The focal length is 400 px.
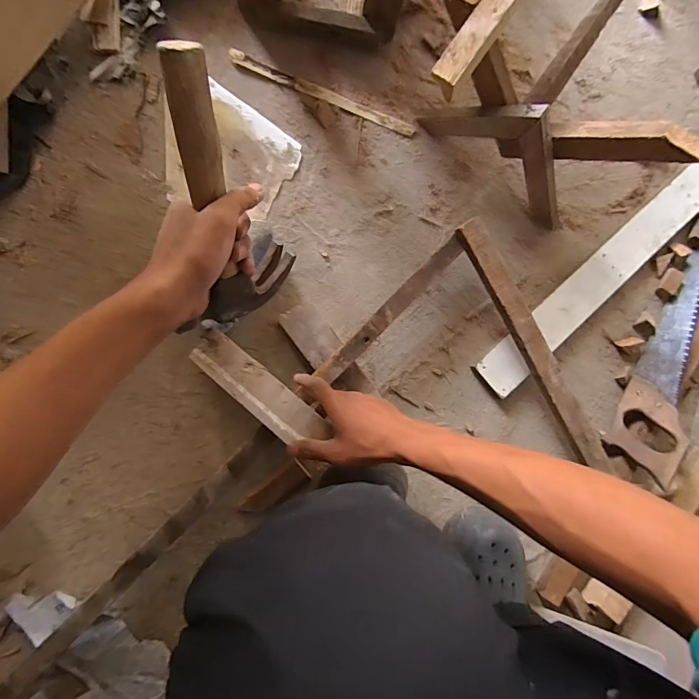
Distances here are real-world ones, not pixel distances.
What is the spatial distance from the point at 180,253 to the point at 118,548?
16.41 inches

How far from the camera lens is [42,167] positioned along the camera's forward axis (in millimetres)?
525

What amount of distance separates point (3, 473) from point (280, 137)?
509mm

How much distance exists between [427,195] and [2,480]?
0.572 m

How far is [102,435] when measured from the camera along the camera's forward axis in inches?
21.96

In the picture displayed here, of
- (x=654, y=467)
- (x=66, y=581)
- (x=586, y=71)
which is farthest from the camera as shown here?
(x=586, y=71)

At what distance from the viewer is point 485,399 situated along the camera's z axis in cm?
59.8

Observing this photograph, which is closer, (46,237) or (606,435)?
(46,237)

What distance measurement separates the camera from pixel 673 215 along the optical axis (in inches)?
24.52

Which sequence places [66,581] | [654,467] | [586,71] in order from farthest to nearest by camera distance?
[586,71]
[654,467]
[66,581]

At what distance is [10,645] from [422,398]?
1.999 ft

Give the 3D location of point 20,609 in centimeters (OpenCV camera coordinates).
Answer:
(-40.2, 31.8, 48.9)

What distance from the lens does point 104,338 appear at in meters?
0.265

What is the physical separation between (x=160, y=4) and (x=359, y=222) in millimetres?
387

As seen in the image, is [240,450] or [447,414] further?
[447,414]

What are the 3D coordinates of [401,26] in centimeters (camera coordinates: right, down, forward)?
(7.8, -47.9, 59.5)

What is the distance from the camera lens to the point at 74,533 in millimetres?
523

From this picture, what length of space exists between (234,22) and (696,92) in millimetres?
739

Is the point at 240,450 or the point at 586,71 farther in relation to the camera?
the point at 586,71

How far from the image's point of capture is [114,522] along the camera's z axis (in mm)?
513

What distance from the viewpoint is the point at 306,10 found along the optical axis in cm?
53.5

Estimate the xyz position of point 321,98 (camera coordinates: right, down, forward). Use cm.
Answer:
(-4.1, -36.0, 57.5)

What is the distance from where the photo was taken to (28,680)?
18.43 inches
